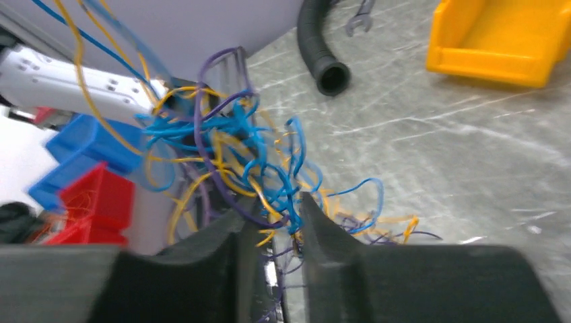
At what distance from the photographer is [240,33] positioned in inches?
25.33

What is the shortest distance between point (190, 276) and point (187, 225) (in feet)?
1.519

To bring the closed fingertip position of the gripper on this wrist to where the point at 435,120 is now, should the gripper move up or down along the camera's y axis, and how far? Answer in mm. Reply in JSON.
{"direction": "up", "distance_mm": 67}

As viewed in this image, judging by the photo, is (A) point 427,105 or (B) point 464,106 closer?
(B) point 464,106

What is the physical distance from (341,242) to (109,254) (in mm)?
60

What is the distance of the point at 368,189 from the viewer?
0.352 metres

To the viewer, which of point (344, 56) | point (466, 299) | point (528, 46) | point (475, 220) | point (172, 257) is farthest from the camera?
point (344, 56)

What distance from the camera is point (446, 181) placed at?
1.021ft

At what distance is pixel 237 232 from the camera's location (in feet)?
0.297

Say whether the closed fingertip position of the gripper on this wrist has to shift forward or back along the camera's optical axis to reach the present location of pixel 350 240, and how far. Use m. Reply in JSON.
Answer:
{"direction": "back", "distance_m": 0.065}

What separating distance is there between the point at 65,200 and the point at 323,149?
54.4 centimetres

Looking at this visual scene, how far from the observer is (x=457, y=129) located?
0.332 metres

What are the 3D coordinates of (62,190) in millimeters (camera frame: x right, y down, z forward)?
(-478, 63, 606)

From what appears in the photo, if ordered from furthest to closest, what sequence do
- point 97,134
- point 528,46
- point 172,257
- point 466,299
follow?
point 97,134 → point 528,46 → point 172,257 → point 466,299

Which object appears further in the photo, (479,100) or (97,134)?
(97,134)

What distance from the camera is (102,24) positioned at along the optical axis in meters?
0.569

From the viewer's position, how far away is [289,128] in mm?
467

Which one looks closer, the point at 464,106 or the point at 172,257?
the point at 172,257

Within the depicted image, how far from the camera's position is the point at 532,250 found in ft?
0.817

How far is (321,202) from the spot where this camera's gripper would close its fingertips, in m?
0.232

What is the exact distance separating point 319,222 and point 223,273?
3.9cm

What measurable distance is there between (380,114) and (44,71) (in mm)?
427

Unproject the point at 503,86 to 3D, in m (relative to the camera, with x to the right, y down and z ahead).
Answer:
(0.242, -0.084, 0.329)

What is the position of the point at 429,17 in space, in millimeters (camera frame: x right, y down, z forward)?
(208, -214, 434)

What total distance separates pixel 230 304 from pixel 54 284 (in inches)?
2.18

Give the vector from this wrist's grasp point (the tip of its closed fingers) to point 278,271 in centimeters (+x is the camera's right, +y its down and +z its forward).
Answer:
(-0.9, 11.8, 20.9)

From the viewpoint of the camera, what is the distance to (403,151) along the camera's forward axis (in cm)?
35.3
